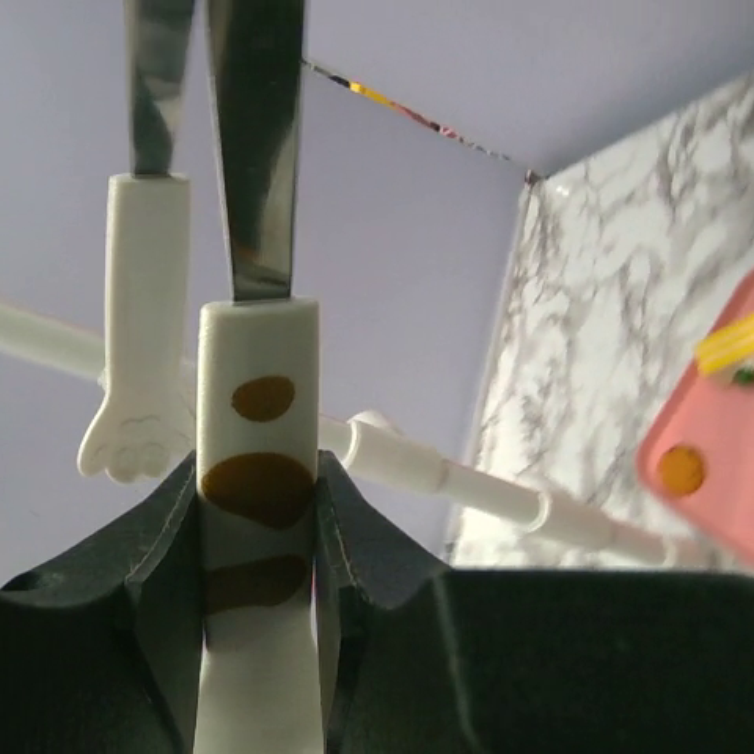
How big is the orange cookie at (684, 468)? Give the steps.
True span ≈ 3.9 cm
Opposite edges: (659, 481), (703, 459)
Span in the image = sqrt((703 - 659)^2 + (481 - 459)^2) = 49 px
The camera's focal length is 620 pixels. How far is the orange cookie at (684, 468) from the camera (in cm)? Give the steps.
Depth = focal length * true span / span in the image = 620 * 3.9 / 49 = 49.3 cm
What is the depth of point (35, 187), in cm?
67.8
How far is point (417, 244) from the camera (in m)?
0.84
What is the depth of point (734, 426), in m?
0.49
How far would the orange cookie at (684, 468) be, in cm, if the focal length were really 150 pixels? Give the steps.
Depth = focal length * true span / span in the image = 150 * 3.9 / 49 = 11.9 cm
